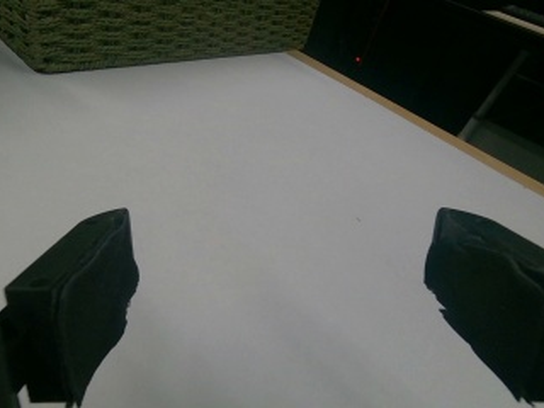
camera-to-point at (x=94, y=157) distance: 9 inches
depth order the point at (x=349, y=238) vs the point at (x=211, y=351) - farther: the point at (x=349, y=238)
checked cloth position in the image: not visible
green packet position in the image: can't see any green packet
the basket at (x=143, y=29) observed depth: 13 inches
